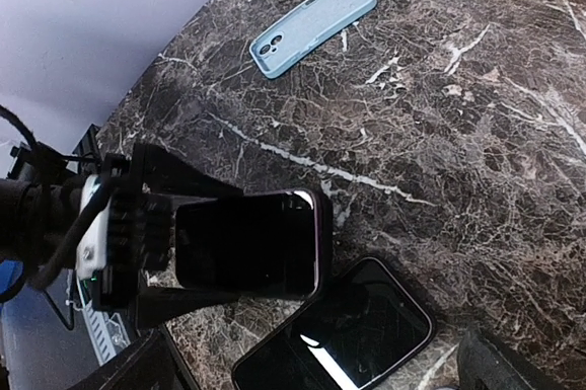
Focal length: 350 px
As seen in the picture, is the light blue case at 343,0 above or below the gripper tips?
Above.
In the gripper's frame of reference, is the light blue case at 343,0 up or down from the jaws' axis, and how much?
Up 11.5 cm.
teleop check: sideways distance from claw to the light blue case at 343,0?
Right 3.1 cm.
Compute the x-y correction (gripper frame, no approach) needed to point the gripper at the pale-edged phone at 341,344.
Right 1.6 cm / down 10.1 cm.
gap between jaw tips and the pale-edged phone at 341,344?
12.9 cm.
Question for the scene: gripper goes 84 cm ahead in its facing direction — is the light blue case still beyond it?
No.
